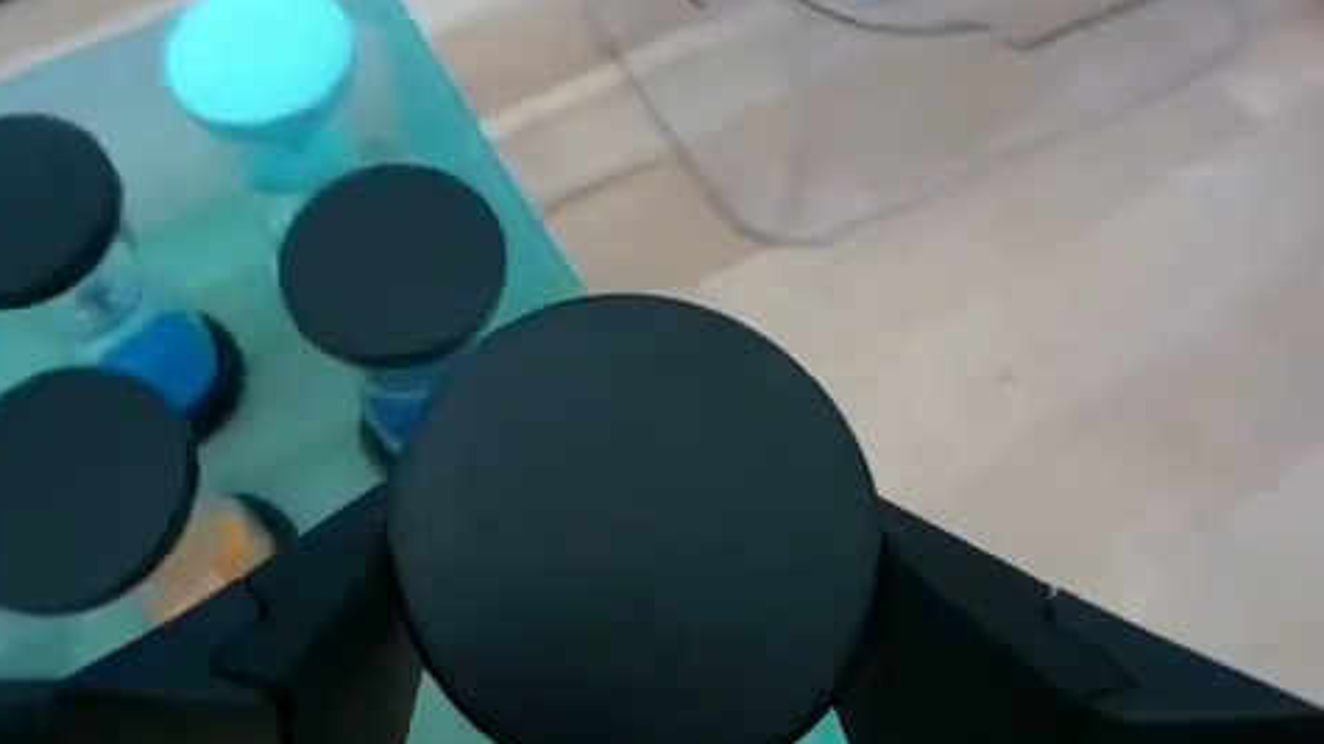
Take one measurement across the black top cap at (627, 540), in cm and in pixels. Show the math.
Real size ≈ 4.1 cm
Edge pixels: (400, 465), (863, 619)
Apparent size = √((863 − 400)² + (619 − 465)²) = 488 px
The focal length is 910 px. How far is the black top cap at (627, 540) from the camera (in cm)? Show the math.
Distance = focal length × real size / apparent size = 910 × 4.1 / 488 = 7.6 cm
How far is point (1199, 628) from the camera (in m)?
0.250
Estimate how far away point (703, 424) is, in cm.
7.9
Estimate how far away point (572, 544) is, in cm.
7.6
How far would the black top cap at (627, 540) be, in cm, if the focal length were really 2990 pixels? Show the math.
Distance = focal length × real size / apparent size = 2990 × 4.1 / 488 = 25.1 cm
